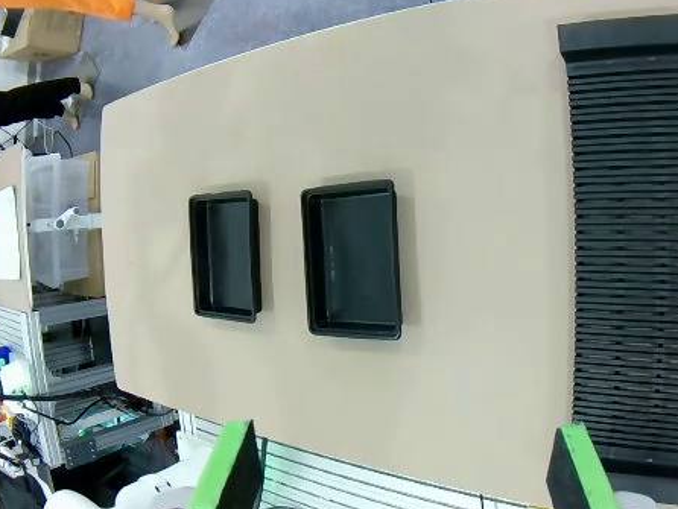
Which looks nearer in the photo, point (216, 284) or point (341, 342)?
point (341, 342)

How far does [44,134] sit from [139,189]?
104.96 inches

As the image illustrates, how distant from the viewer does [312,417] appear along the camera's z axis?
76.2cm

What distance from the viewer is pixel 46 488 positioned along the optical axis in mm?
1763

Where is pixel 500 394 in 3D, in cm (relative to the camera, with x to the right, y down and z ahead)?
(18.4, 16.0, 58.9)

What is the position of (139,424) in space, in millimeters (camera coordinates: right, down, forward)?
(-884, 724, 2182)

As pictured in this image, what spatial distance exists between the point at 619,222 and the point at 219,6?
202.5cm

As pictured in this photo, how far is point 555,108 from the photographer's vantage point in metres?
0.530

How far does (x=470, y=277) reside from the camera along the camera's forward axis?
0.603 meters

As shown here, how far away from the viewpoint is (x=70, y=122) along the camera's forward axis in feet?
9.609

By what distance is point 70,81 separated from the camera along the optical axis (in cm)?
273.4

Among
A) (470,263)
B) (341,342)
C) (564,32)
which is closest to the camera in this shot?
(564,32)

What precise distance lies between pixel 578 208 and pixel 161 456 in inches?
101.20

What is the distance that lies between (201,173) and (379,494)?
2.025 ft

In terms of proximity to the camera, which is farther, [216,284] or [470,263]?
[216,284]

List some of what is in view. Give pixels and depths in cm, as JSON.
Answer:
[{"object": "slotted rack", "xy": [654, 239], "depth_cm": 46.2}]

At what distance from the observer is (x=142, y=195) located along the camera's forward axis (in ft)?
3.194

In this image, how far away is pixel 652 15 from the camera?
421 mm
